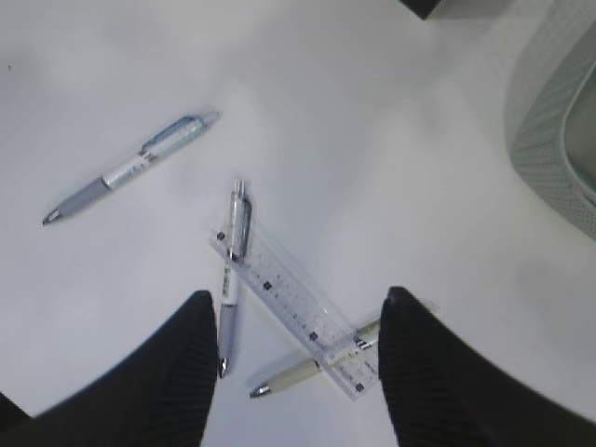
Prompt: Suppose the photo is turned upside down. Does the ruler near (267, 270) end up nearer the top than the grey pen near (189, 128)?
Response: yes

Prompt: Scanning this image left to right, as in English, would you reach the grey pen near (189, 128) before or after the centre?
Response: before

